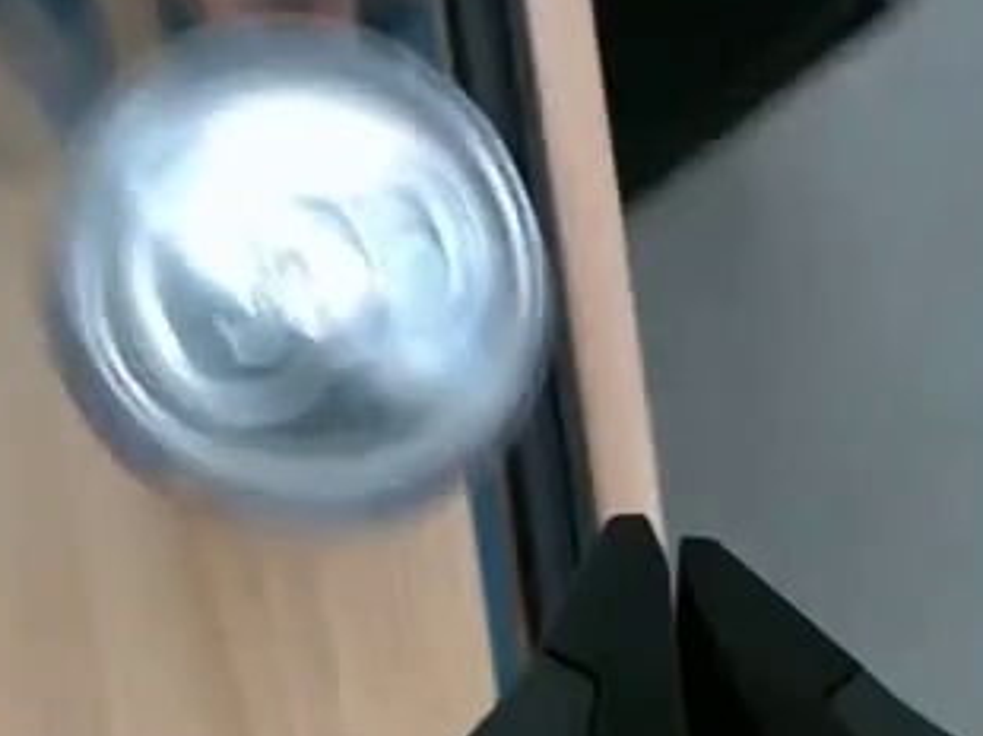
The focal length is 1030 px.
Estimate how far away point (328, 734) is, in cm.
23.4
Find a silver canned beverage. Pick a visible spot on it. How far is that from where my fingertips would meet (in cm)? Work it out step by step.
Where the fingertips would meet: at (671, 585), depth: about 10.9 cm
Silver canned beverage: at (302, 293), depth: about 11.7 cm
Ahead = object depth - fingertip depth = 11.7 - 10.9 = 0.8 cm
Right of the fingertips: about -4.1 cm
Down from the fingertips: about -3.2 cm
Straight-line distance = sqrt(ahead^2 + right^2 + down^2) = sqrt(0.8^2 + (-4.1)^2 + (-3.2)^2) = 5.3 cm
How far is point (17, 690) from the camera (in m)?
0.217
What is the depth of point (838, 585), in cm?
115.2
